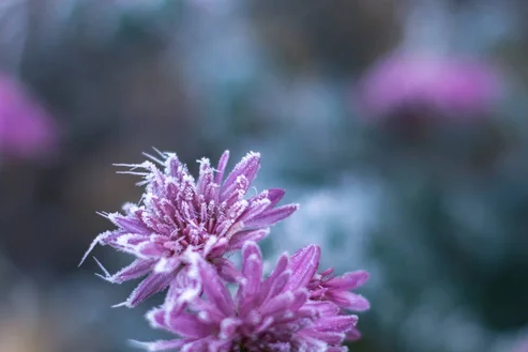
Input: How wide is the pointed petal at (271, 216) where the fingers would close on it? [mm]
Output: Roughly 3 millimeters.
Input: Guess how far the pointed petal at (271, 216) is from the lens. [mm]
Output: 225 millimeters, roughly.
